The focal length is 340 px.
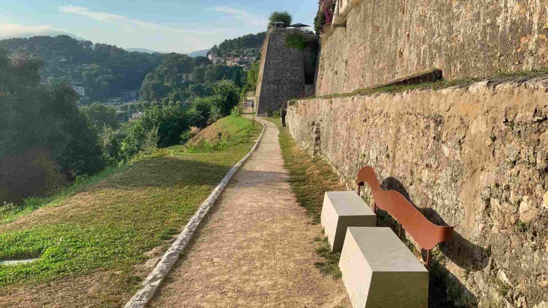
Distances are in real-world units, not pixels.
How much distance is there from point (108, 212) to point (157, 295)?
3.36 metres

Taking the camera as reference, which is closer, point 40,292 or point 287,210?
point 40,292

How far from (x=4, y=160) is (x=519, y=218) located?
23705 mm

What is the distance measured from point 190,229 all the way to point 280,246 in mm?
1424

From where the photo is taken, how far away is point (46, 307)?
317 centimetres

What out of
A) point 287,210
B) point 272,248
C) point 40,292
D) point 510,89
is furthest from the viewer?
point 287,210

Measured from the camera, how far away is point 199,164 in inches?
426

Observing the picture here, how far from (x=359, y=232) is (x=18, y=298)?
3.43 m

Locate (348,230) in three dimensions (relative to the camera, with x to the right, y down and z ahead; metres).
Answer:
(0.76, 0.79, 3.53)

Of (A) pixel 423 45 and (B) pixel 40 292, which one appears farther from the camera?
(A) pixel 423 45

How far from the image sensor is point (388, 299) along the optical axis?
2.71 meters

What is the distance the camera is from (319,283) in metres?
3.57

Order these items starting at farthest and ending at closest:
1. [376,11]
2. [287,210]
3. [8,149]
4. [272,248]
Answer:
[8,149], [376,11], [287,210], [272,248]

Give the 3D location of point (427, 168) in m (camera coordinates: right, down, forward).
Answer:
(1.61, 0.15, 3.59)

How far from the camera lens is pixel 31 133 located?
21281mm

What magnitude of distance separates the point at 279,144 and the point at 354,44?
5.74m

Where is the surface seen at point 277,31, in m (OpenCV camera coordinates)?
(0.34, -12.09, 33.84)

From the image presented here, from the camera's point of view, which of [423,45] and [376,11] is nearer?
[423,45]

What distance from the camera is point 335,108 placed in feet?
27.9

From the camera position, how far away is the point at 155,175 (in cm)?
921

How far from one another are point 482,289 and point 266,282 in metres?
2.01

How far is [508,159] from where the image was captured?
94.4 inches

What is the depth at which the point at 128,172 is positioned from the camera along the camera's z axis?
965 centimetres
